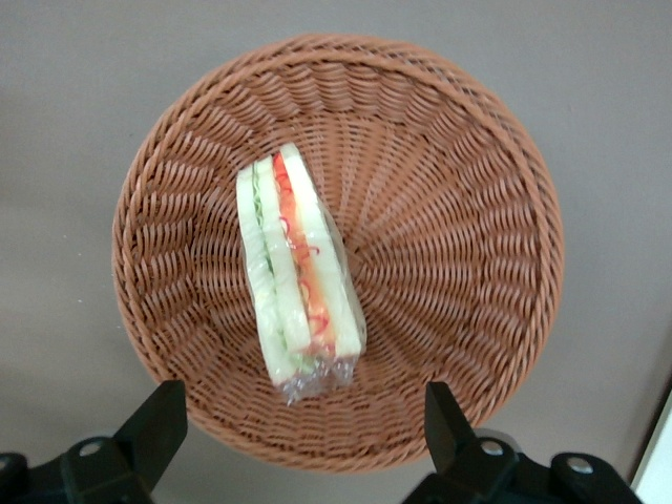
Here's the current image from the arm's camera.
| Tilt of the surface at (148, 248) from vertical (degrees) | 31 |
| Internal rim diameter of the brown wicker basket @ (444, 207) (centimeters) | 27.1 |
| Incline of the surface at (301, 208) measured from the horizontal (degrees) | 41 |
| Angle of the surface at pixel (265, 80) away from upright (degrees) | 32 |
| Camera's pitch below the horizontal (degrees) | 79 |
